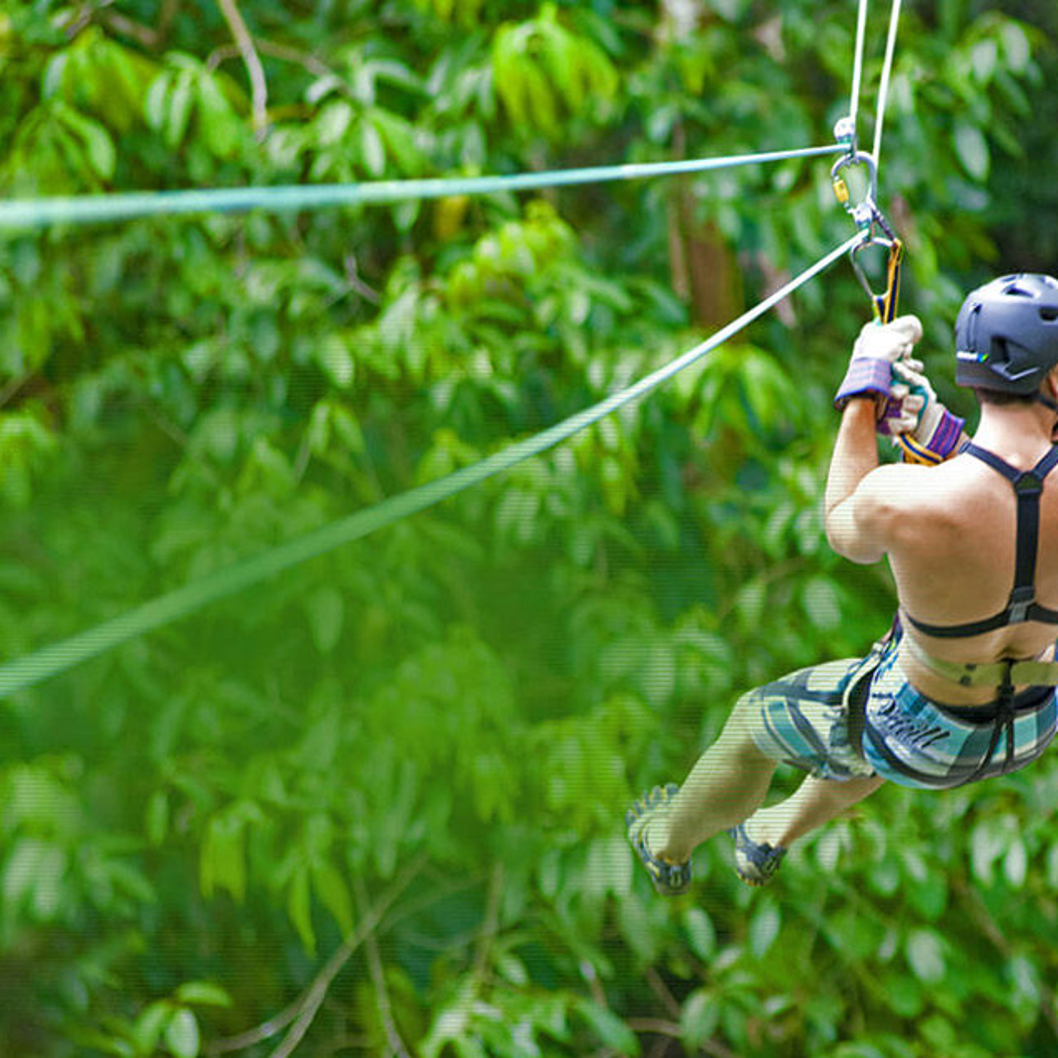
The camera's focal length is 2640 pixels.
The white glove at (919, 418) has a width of 0.12 meters.
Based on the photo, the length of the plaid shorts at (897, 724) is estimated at 0.54 meters.
